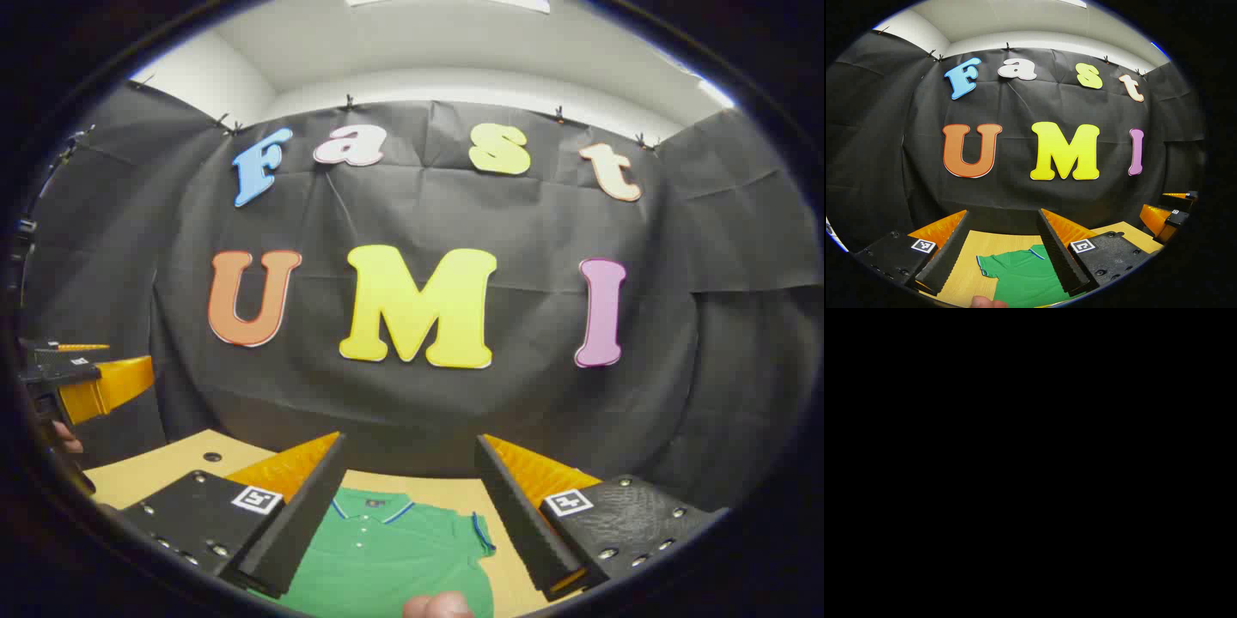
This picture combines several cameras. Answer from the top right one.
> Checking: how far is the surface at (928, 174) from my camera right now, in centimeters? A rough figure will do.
Around 51 cm
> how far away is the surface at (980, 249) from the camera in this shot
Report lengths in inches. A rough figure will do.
Around 15 in
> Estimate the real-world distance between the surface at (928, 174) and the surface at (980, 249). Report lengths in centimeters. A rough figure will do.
Around 46 cm
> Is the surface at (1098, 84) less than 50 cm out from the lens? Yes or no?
No
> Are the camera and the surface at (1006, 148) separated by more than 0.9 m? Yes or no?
No
